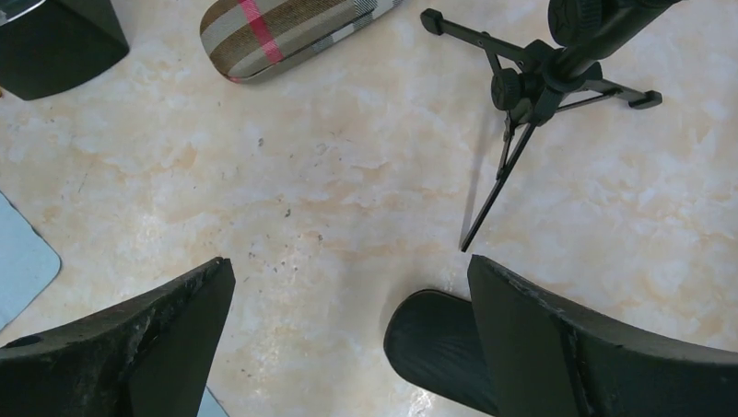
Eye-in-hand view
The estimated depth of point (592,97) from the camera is 0.290 meters.
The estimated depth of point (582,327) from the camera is 0.083 meters.
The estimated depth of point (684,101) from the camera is 0.288 meters.
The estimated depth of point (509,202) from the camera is 0.284 meters.
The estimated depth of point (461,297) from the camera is 0.279 meters.
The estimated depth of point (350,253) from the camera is 0.284 meters.
